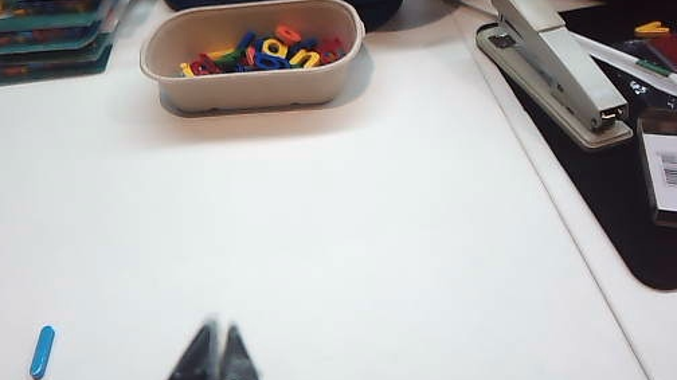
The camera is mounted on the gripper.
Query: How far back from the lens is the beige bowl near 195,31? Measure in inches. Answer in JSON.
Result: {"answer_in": 22.8}
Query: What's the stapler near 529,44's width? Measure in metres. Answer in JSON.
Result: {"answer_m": 0.053}
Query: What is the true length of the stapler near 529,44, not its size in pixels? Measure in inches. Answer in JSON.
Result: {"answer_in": 6.0}
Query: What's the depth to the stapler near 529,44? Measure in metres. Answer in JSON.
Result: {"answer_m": 0.483}
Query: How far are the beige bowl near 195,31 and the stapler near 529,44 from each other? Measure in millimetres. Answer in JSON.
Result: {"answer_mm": 293}
